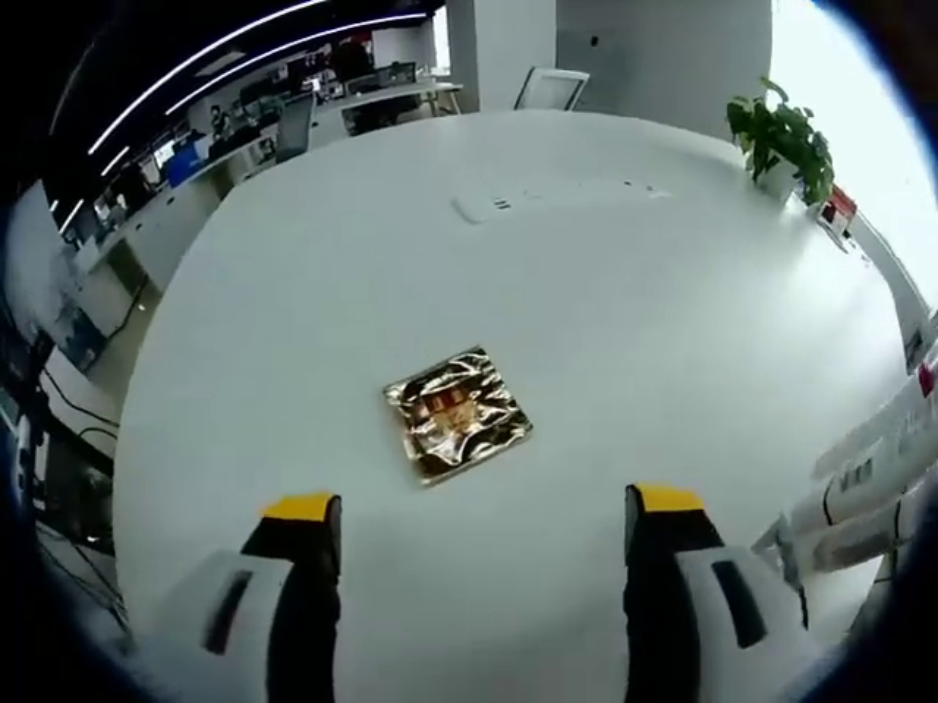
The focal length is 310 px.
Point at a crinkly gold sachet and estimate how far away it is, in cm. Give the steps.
Location: (456, 432)
Opposite edges: (405, 436), (508, 390)
Span in pixels = sqrt((508 - 405)^2 + (436 - 390)^2) = 113 px
Actual span ≈ 6.1 cm
Depth = focal length * actual span / span in pixels = 310 * 6.1 / 113 = 16.7 cm
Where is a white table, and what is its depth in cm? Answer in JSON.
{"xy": [616, 293], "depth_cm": 21.2}
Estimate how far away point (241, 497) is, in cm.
13.1
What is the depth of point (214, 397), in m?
0.173
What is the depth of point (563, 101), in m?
0.871
